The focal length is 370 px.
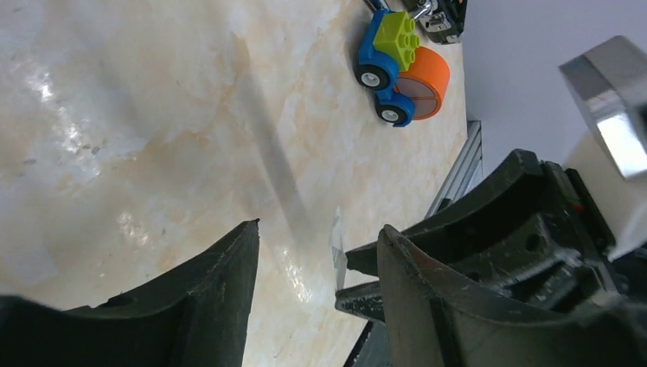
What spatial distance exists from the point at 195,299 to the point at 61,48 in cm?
11.3

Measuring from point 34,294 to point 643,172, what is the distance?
22.2 centimetres

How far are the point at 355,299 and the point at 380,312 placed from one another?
0.64 inches

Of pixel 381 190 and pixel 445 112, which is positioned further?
pixel 445 112

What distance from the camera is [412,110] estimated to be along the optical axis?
1.076 feet

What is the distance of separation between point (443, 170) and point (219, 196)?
402mm

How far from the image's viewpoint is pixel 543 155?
65.6 centimetres

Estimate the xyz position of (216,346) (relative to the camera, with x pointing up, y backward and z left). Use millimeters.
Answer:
(-37, -85, 25)

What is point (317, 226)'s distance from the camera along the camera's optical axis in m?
0.28

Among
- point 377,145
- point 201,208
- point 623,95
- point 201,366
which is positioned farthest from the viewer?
point 377,145

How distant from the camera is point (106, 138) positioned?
14.6 centimetres

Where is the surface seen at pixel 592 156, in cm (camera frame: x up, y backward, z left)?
(1.2, -16.6, -11.9)

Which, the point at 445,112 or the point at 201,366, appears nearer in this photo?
the point at 201,366

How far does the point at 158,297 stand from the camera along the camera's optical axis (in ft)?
0.25

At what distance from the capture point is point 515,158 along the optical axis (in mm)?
186

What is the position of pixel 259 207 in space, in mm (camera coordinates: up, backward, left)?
(-14, -224, 39)

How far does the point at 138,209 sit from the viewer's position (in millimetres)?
161

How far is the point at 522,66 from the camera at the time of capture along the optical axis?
1.916 ft

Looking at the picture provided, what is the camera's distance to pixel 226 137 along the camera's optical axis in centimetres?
19.8

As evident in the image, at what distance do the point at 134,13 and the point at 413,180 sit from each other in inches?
13.63

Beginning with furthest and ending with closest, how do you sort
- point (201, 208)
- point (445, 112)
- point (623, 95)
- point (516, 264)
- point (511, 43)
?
point (511, 43) → point (445, 112) → point (201, 208) → point (516, 264) → point (623, 95)

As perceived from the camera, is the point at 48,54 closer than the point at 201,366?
No

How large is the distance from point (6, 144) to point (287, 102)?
0.15 meters
